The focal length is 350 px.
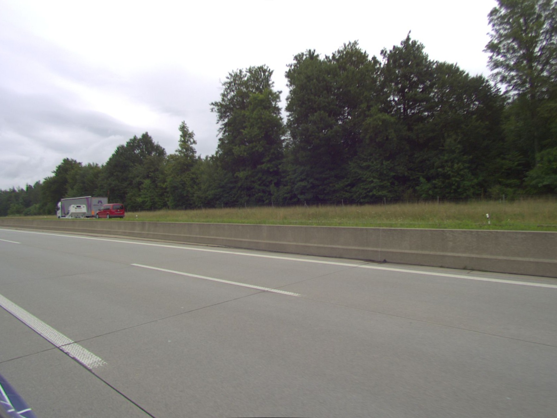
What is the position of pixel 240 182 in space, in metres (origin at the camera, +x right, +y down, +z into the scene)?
(-7.54, -5.07, 67.51)

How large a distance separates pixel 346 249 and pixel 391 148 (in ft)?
127

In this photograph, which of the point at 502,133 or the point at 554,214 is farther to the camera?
the point at 502,133

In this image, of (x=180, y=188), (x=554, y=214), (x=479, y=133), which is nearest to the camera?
(x=554, y=214)

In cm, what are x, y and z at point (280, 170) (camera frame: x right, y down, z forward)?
(31, -706, 6535)

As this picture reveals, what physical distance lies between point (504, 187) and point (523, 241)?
37.6 meters

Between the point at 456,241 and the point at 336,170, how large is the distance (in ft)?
155

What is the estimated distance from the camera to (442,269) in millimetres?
8824

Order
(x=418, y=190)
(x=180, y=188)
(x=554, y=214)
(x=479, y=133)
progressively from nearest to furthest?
(x=554, y=214), (x=479, y=133), (x=418, y=190), (x=180, y=188)

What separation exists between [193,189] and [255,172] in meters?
21.0

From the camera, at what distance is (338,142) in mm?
49204

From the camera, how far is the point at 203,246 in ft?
51.7

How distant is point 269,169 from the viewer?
6247 centimetres

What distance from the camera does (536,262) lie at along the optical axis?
7961 millimetres

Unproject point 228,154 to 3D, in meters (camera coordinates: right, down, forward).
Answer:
(-10.65, -11.18, 73.24)

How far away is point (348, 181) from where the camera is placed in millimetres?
51598

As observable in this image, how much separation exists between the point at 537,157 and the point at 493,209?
16452mm

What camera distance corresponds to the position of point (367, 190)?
160 ft

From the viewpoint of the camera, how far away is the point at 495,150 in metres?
41.6

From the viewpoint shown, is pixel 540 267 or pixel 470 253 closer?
pixel 540 267

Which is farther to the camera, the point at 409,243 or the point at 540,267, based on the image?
the point at 409,243

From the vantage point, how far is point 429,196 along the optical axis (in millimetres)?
45125

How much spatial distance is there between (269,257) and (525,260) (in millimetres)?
6625
